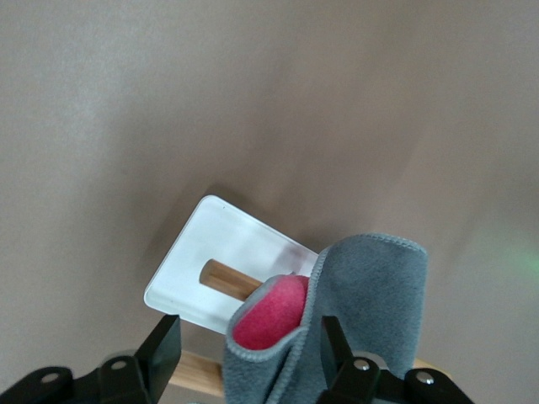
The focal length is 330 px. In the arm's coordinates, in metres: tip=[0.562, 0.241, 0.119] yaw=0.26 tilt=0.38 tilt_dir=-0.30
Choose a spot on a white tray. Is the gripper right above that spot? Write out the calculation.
White tray: at (220, 231)
Where the gripper would land: (251, 328)
Offset right in the image ≈ 0.007 m, ignoring height (the point only appears left of the landing spot because of the viewpoint)
Offset up in the image ≈ 0.008 m
Image right, in the arm's axes = (cos(yaw), sin(yaw)) = (cos(0.26), sin(0.26)) = (0.966, 0.257)
Image up, in the arm's axes = (-sin(yaw), cos(yaw)) = (-0.257, 0.966)
Move = offset right * image right + offset up * image up = 0.007 * (0.966, 0.257) + 0.008 * (-0.257, 0.966) = (0.005, 0.010) m
New position = tip + move = (0.562, 0.241) + (0.005, 0.010) = (0.567, 0.251) m
Distance to move = sqrt(0.005^2 + 0.010^2) = 0.011 m
Lined up (within 0.02 m)? 0.011 < 0.02, so yes
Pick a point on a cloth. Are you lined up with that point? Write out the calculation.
Cloth: at (367, 278)
Where the gripper would land: (251, 328)
Offset right in the image ≈ 0.070 m
Offset up in the image ≈ 0.014 m
Image right, in the arm's axes = (cos(yaw), sin(yaw)) = (cos(0.26), sin(0.26)) = (0.966, 0.257)
Image up, in the arm's axes = (-sin(yaw), cos(yaw)) = (-0.257, 0.966)
Move = offset right * image right + offset up * image up = 0.070 * (0.966, 0.257) + 0.014 * (-0.257, 0.966) = (0.064, 0.032) m
New position = tip + move = (0.562, 0.241) + (0.064, 0.032) = (0.626, 0.273) m
Distance to move = sqrt(0.064^2 + 0.032^2) = 0.072 m
Lined up (within 0.02 m)? 0.072 >= 0.02, so no
